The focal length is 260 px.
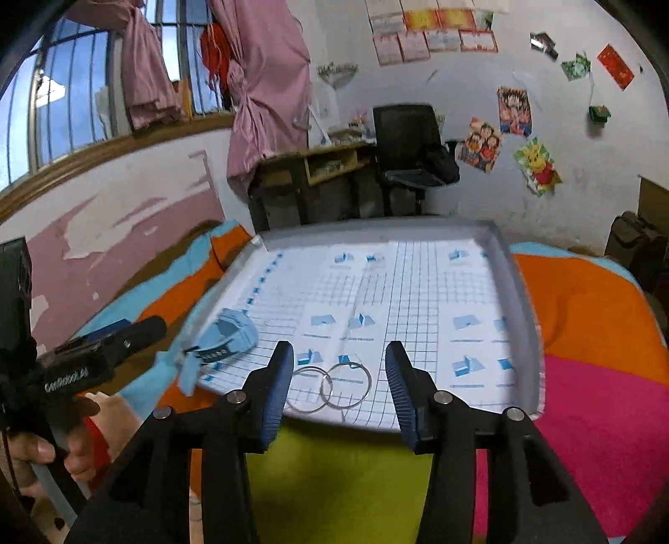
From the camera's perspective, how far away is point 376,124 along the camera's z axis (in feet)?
4.996

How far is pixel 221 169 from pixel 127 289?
2.237 feet

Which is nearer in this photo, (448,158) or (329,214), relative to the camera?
(448,158)

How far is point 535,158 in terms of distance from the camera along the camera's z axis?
4.162ft

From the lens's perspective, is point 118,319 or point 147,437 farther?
point 118,319

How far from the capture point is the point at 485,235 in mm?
280

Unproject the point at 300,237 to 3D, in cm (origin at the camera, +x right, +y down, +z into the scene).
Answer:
(-5.2, -6.6, 37.4)

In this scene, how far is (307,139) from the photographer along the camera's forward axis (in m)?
1.498

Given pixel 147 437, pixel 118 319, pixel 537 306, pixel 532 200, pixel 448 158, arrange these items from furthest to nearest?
1. pixel 532 200
2. pixel 448 158
3. pixel 118 319
4. pixel 537 306
5. pixel 147 437

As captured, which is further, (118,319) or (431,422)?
(118,319)

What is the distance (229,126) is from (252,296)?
1.116 meters

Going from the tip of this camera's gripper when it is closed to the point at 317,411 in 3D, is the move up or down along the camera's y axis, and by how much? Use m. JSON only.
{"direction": "down", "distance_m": 0.070}

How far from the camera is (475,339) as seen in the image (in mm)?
200

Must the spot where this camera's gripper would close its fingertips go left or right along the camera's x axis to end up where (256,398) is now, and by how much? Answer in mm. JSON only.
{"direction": "left", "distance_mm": 28}

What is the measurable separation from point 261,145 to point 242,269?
1.002 metres

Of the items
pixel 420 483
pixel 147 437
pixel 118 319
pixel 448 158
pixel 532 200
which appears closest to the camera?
pixel 147 437

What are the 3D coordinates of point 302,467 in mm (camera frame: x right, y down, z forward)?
(-29, 159, 178)

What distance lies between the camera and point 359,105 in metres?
1.708

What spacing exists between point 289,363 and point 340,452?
0.130 m

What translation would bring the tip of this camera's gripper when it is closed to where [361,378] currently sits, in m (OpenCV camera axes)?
(0.020, 0.044, 0.077)

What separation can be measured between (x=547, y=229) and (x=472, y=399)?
206.6 centimetres

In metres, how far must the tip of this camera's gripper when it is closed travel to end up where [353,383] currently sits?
0.091

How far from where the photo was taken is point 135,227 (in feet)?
2.359

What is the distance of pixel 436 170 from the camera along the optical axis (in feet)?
4.236

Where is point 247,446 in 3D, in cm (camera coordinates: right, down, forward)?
(-2.7, 4.9, 6.3)

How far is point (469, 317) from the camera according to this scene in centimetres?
21.7

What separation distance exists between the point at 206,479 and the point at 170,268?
943 millimetres
